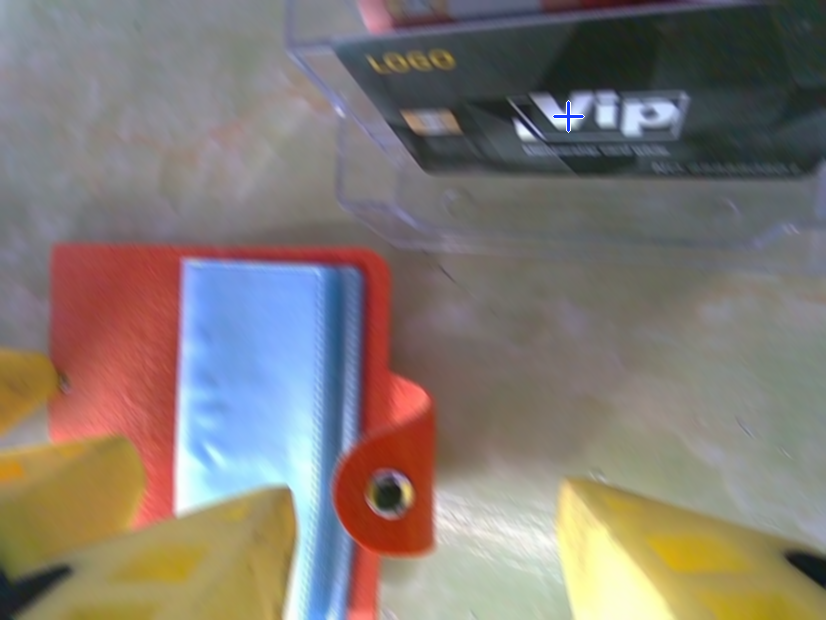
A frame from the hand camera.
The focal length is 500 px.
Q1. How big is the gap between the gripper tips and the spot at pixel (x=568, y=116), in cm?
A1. 7.8 cm

